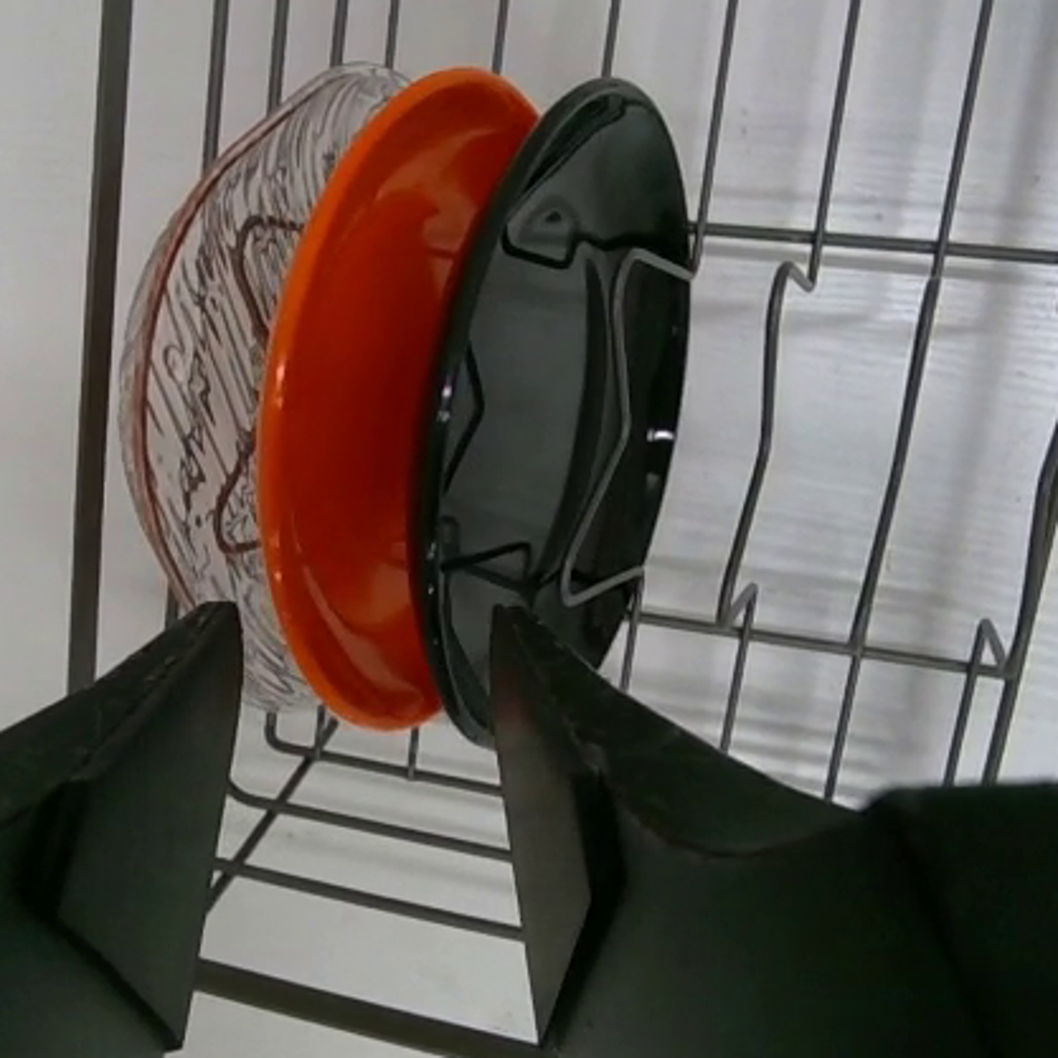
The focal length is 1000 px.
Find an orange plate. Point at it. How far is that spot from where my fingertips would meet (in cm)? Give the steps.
Where the fingertips would meet: at (356, 625), depth ~ 14.9 cm
Orange plate: at (356, 336), depth ~ 18.6 cm
Forward = object depth - fingertip depth = 18.6 - 14.9 = 3.7 cm
Right of the fingertips ~ -0.1 cm
Down from the fingertips ~ -5.0 cm
Distance = sqrt(forward**2 + right**2 + down**2) = sqrt(3.7**2 + (-0.1)**2 + (-5.0)**2) = 6.2 cm
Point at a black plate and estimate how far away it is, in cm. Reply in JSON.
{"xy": [526, 424], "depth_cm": 19.6}
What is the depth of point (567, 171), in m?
0.19
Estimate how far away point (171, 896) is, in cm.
10.8
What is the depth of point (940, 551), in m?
0.29
